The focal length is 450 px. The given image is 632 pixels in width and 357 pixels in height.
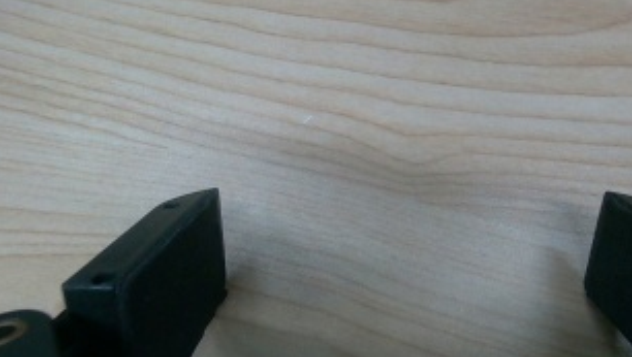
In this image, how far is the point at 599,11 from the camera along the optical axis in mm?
135

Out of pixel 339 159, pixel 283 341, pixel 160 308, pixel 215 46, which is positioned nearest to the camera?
pixel 160 308

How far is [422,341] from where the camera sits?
9.3 cm

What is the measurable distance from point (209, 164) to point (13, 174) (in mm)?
51

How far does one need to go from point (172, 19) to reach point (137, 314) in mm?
112

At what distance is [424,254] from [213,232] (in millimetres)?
48

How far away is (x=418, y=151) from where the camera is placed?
0.116 metres

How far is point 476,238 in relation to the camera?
10.3 centimetres

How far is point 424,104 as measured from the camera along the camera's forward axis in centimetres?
12.3

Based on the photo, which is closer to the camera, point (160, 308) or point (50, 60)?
point (160, 308)

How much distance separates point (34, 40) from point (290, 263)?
0.111 m

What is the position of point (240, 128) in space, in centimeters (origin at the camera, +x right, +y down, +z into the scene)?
(-2.0, -1.3, 12.5)

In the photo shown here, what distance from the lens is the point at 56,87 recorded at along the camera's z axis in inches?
5.45

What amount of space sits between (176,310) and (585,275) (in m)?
0.086

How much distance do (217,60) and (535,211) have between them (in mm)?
99

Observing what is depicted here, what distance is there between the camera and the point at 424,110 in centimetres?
12.2

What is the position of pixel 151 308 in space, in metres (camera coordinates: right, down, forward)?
(-0.023, 0.019, 0.066)

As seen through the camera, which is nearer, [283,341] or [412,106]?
[283,341]

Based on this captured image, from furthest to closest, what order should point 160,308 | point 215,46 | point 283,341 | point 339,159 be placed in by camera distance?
point 215,46
point 339,159
point 283,341
point 160,308

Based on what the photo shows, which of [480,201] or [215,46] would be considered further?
[215,46]

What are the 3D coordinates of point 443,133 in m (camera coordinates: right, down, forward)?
(0.034, -0.012, 0.118)

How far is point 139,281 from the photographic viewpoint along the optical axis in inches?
2.50

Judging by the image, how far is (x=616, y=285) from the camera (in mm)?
75
